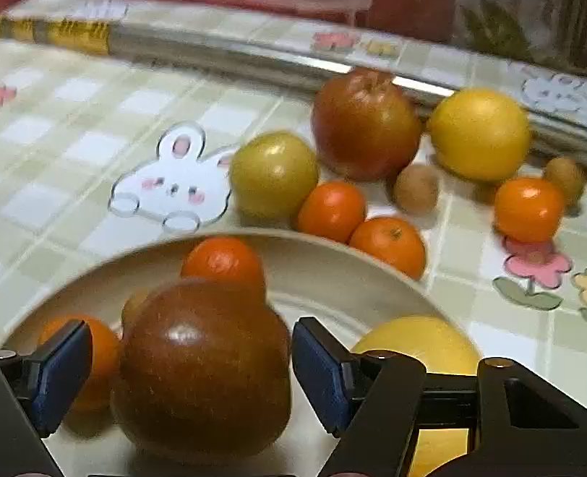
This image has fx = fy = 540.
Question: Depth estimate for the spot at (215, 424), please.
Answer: Its depth is about 0.118 metres.

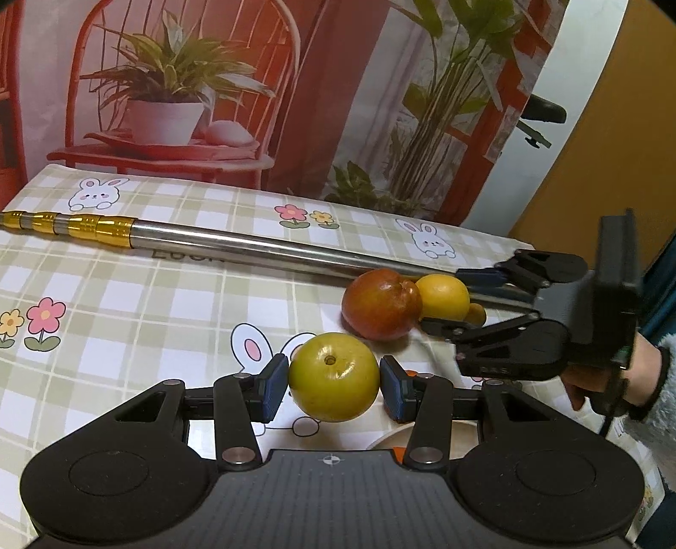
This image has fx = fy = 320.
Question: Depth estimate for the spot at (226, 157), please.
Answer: Its depth is about 0.531 metres.

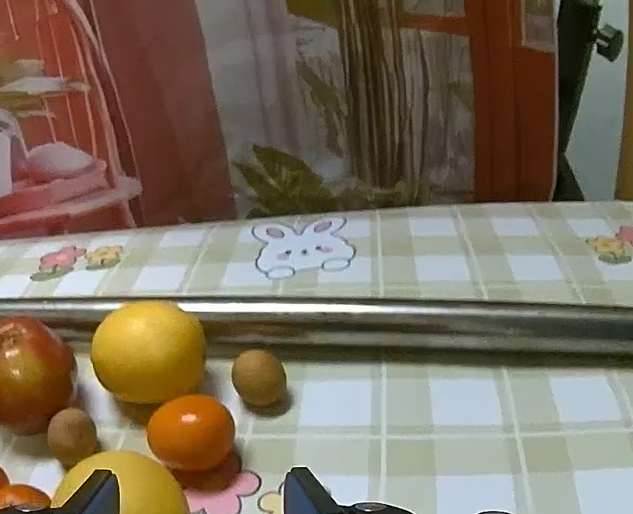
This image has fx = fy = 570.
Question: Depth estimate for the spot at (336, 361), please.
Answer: Its depth is about 0.305 metres.

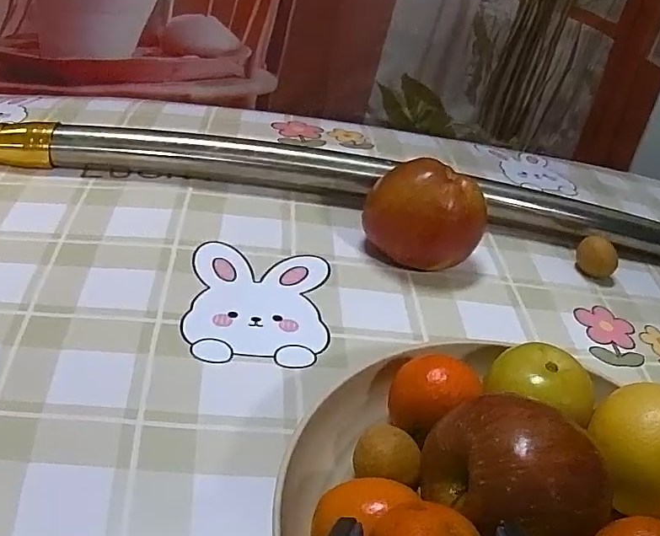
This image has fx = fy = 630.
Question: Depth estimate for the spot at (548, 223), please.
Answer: Its depth is about 0.413 metres.

